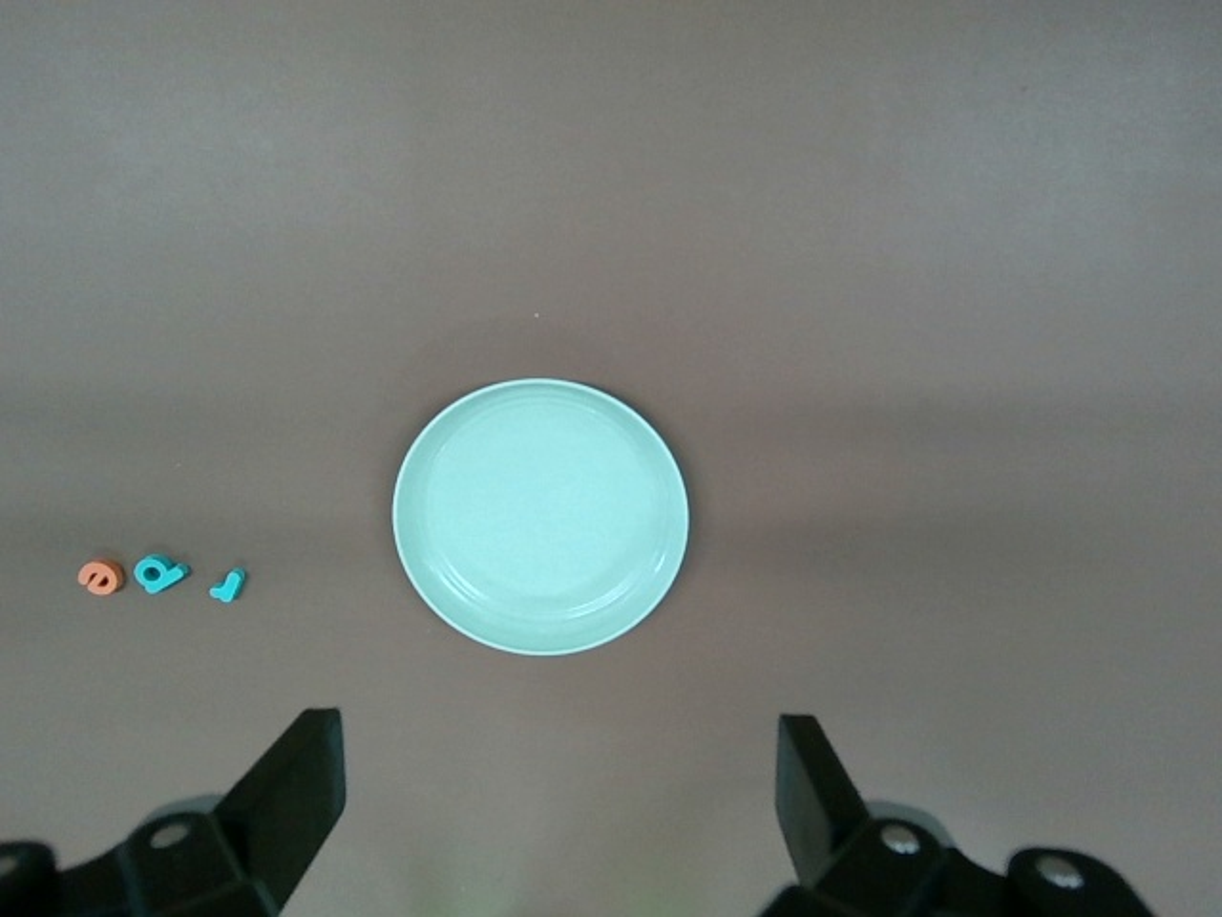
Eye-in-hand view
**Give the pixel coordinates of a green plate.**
(539, 518)

